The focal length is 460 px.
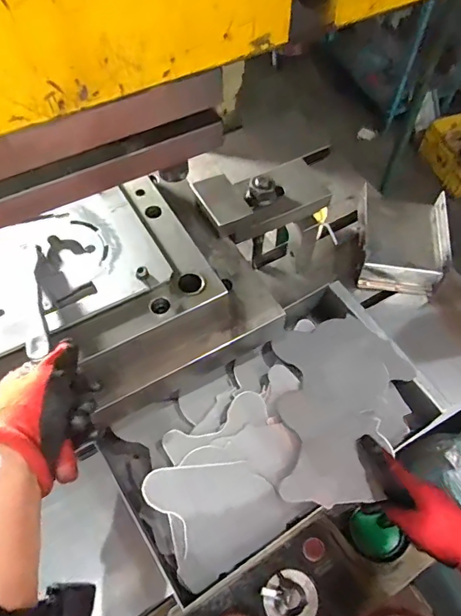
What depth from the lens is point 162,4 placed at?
15.7cm

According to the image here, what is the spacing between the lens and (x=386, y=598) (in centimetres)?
54.4

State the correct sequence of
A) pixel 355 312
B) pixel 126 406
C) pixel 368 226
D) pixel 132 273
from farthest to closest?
pixel 368 226 > pixel 355 312 > pixel 126 406 > pixel 132 273

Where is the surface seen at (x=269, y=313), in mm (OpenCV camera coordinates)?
(46, 8, 531)

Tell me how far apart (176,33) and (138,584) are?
0.56 m

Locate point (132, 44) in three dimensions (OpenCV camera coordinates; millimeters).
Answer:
(-32, -86, 161)

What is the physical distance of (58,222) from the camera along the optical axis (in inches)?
21.38

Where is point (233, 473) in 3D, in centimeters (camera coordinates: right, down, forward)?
(0.4, 19.9, 53.5)

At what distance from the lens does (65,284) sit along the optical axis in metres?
0.49

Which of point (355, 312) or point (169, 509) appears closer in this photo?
point (169, 509)

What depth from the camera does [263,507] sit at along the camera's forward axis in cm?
52.4

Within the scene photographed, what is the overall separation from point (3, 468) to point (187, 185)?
1.370ft

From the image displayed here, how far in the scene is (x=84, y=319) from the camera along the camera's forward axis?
47.2cm

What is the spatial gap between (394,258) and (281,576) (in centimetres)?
49.7

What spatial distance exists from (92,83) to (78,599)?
1.116 feet

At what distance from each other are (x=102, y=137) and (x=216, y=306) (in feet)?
0.85

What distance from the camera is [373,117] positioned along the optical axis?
2368 millimetres

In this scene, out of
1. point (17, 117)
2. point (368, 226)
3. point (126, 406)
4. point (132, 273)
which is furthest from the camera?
point (368, 226)

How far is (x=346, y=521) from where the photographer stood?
59.3 centimetres

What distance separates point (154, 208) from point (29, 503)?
1.145 feet

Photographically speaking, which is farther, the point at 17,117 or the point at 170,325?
the point at 170,325

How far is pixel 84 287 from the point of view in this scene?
486 mm
